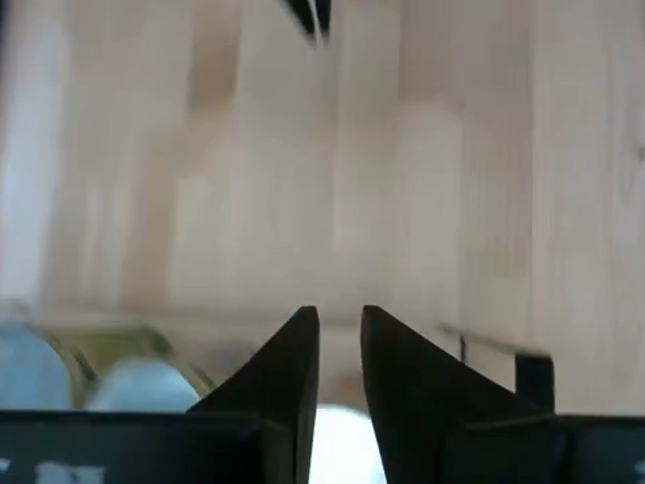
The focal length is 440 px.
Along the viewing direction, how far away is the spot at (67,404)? 0.208 m
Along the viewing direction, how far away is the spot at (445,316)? 0.304 m
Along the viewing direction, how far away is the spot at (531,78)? 0.313 m
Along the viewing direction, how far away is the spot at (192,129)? 0.366 m
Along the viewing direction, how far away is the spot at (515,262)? 0.299 m
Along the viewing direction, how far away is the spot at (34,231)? 0.390 m
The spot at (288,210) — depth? 0.339 m
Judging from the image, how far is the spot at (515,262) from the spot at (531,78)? 0.130 m
